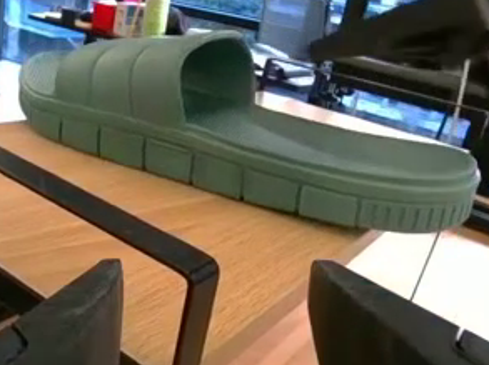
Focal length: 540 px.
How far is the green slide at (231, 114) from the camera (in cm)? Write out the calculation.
True span ≈ 20.9 cm
Edge pixels: (37, 55), (474, 189)
Span in the image = √((474 - 37)² + (189 - 55)²) = 457 px
Distance from the camera = focal length · true span / span in the image = 540 · 20.9 / 457 = 24.7 cm
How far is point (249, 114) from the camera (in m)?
0.286
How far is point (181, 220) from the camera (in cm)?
20.7
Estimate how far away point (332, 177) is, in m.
0.213
